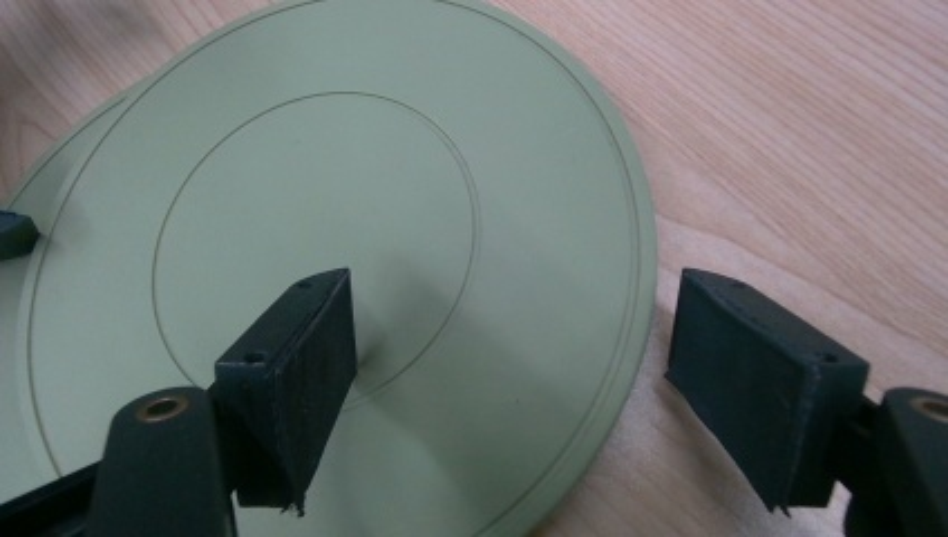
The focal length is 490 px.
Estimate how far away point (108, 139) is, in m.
0.139
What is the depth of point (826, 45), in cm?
12.8
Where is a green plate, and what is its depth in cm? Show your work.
Location: (376, 137)
Edge pixels: (30, 267), (653, 267)
Apparent size = 653 − 30 = 623 px
Physical size ≈ 16.0 cm
Distance from the camera = focal length × physical size ÷ apparent size = 490 × 16.0 ÷ 623 = 12.6 cm
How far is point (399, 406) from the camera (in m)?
0.105
